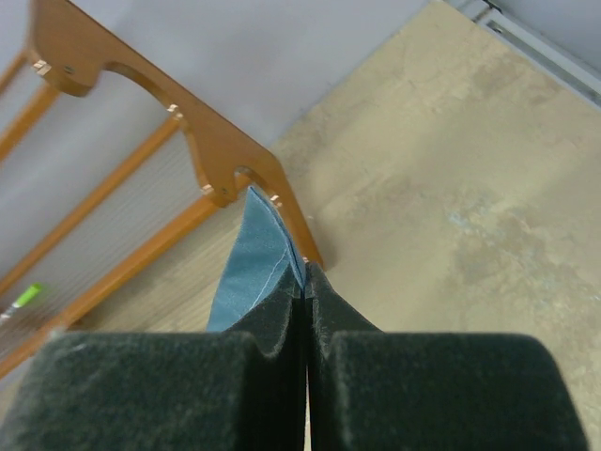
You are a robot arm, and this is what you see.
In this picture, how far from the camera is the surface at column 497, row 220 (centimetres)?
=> About 34.9 centimetres
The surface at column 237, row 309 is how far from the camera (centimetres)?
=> About 14.4 centimetres
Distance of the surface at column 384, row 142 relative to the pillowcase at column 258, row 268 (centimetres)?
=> About 34.1 centimetres
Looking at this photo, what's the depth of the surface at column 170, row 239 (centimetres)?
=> About 35.0 centimetres
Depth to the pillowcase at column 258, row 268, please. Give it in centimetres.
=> About 14.0 centimetres
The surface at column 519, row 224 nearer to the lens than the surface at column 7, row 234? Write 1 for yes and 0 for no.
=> 1
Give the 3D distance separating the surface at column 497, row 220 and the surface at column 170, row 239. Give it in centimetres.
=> About 31.2 centimetres
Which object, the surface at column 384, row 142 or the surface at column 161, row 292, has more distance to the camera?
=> The surface at column 161, row 292
